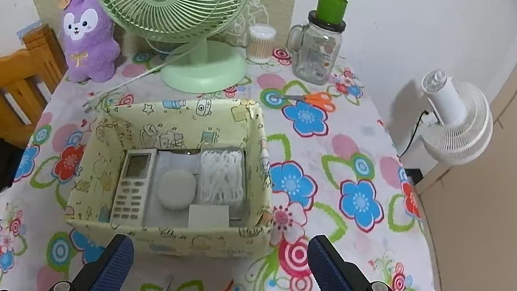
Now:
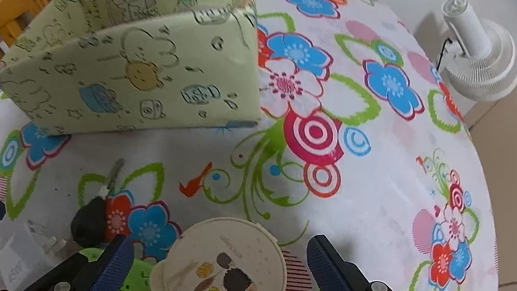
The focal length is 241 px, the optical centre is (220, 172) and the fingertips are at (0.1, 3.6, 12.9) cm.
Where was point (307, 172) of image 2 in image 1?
[292, 282]
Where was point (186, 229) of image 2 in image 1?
out of view
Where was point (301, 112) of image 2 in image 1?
[290, 240]
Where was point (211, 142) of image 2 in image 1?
[232, 265]
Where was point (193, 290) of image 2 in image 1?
out of view
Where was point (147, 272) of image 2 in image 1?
out of view
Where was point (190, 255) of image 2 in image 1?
out of view
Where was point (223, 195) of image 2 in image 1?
out of view
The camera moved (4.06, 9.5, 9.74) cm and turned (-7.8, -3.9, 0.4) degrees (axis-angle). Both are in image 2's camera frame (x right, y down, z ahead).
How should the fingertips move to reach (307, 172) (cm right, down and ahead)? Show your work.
Same point in image 1: (292, 282)
Lens distortion: too large to triangulate
Estimated depth ≈ 16.6 cm
Right of the camera ≈ 6.3 cm
Down from the camera ≈ 0.0 cm
Offset = (right, down, depth) − fingertips = (6.3, 0.0, 16.6) − (0.1, 3.6, 12.9) = (6.2, -3.6, 3.7) cm
Between the fingers? no
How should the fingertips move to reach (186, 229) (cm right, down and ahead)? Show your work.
Same point in image 1: out of view, so can't triangulate
Estimated depth ≈ 14.3 cm
Right of the camera = (x − centre x) × depth / focal length = (186 − 220) × 14.3 / 241 = -2.0 cm
Down from the camera = (y − centre y) × depth / focal length = (229 − 172) × 14.3 / 241 = 3.4 cm
Offset = (right, down, depth) − fingertips = (-2.0, 3.4, 14.3) − (0.1, 3.6, 12.9) = (-2.1, -0.2, 1.4) cm
Between the fingers? maybe
